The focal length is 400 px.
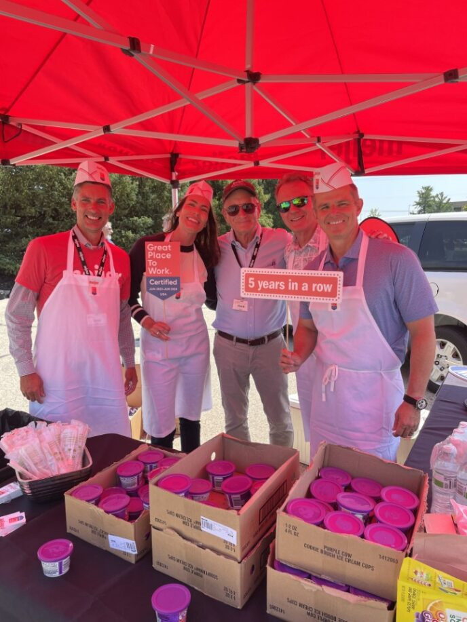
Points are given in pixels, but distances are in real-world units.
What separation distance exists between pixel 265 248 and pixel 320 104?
1.11m

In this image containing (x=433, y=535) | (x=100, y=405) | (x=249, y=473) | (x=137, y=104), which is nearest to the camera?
(x=433, y=535)

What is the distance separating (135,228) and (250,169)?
615 inches

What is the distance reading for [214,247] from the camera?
266cm

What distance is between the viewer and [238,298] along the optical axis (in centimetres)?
264

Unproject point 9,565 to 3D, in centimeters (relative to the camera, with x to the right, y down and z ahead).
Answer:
(-57, 65, 101)

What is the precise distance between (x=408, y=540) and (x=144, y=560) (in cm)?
65

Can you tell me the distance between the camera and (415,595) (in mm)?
707

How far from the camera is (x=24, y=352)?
2100mm

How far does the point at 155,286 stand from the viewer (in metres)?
2.31

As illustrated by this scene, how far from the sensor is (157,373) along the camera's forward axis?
2.58 meters

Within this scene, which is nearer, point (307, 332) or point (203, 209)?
point (307, 332)

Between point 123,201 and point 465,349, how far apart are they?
1662cm

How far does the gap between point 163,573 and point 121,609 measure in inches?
4.9

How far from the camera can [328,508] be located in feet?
3.27

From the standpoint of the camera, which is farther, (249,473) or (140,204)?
(140,204)

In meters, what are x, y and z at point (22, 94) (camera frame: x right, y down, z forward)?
(-1.35, -1.39, 2.55)

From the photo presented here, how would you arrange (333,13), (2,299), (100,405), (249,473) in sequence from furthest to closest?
(2,299), (100,405), (333,13), (249,473)

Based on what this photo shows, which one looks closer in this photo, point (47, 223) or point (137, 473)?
point (137, 473)

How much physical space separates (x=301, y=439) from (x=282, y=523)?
2332 mm

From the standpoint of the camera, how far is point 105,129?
2705 mm

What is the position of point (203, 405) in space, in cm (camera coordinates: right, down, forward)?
(-21, 66, 278)

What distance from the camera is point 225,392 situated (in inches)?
112
